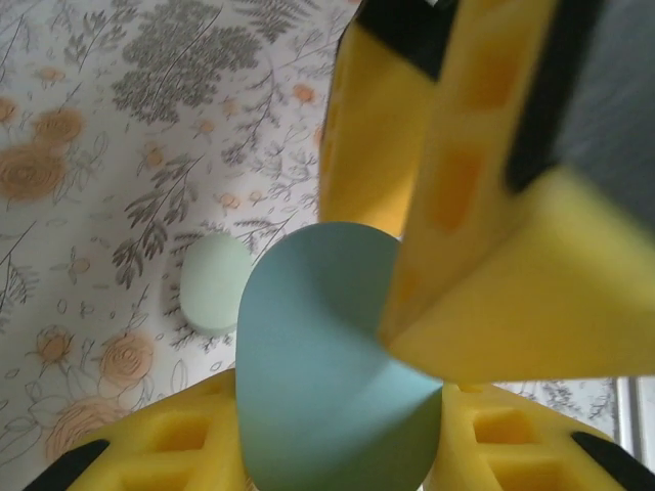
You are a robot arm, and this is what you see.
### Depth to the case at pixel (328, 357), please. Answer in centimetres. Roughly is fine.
7 centimetres

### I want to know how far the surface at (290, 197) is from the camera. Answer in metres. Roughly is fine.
0.29 metres

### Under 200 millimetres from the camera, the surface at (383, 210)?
Yep

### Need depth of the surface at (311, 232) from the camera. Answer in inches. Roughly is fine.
3 inches

